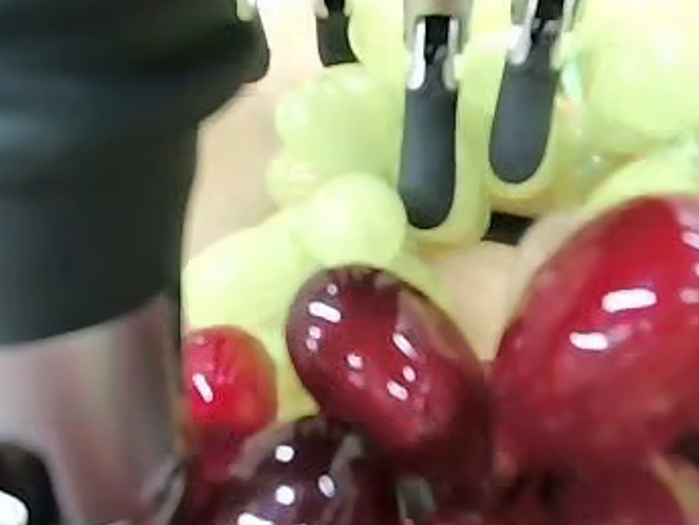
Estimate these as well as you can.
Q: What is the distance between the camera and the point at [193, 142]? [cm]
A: Around 6.4 cm
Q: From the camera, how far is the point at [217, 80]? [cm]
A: Around 6.0 cm
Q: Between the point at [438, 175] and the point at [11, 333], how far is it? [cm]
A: Around 10.1 cm
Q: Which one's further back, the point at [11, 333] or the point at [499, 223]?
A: The point at [499, 223]
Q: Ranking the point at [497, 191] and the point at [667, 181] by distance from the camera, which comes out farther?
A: The point at [497, 191]
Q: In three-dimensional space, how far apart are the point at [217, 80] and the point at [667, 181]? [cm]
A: Around 11.2 cm
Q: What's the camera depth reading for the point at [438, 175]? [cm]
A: Around 14.5 cm
